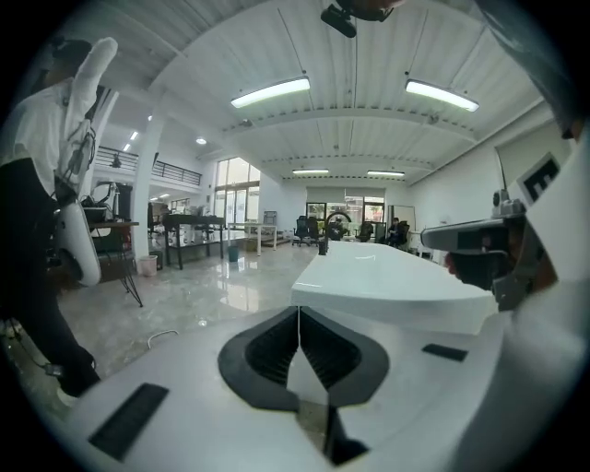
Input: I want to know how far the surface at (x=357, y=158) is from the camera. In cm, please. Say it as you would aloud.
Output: Three hundred seventy-two centimetres.
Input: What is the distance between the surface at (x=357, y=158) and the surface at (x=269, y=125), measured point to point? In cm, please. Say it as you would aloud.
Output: Two hundred seventy-five centimetres.
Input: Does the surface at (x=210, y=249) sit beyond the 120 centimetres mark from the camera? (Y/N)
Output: Y.
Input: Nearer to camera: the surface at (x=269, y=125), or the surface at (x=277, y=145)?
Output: The surface at (x=269, y=125).
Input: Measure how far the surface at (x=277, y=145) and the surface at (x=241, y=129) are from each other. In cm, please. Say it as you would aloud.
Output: One hundred eleven centimetres.
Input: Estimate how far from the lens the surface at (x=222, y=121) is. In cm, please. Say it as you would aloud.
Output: Two hundred twenty-six centimetres.
